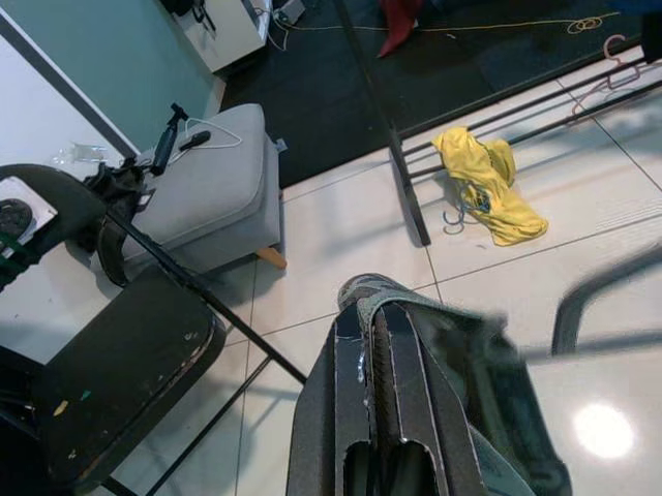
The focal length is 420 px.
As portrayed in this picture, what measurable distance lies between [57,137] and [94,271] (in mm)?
377

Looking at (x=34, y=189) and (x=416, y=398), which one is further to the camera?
(x=34, y=189)

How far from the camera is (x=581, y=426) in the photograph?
0.689 m

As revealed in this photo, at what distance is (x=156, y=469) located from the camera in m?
0.925

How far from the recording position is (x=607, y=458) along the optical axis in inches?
25.74

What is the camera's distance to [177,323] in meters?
0.738

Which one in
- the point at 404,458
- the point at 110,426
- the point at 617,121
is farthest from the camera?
the point at 617,121

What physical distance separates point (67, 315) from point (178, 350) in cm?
44.3

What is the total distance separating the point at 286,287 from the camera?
3.626 ft

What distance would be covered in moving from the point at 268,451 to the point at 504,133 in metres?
0.994

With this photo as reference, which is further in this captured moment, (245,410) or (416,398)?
(245,410)

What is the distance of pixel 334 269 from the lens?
107.8 cm

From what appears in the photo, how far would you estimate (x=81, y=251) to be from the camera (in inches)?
40.63

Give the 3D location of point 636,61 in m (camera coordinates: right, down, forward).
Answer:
(0.731, -0.453, 1.005)

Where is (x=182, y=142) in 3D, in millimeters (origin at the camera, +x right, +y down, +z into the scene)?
(-427, -297, 1161)

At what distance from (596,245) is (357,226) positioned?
553mm

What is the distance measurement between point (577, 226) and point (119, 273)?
105.8 cm

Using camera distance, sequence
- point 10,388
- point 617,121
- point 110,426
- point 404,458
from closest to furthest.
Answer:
1. point 404,458
2. point 110,426
3. point 10,388
4. point 617,121

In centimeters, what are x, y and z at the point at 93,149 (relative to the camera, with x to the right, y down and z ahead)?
(-62.4, -25.6, 106.9)

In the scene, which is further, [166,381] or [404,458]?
[166,381]

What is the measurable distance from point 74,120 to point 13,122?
18.7 centimetres

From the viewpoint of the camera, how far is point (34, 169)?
73.0cm

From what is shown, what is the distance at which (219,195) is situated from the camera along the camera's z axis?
0.959m
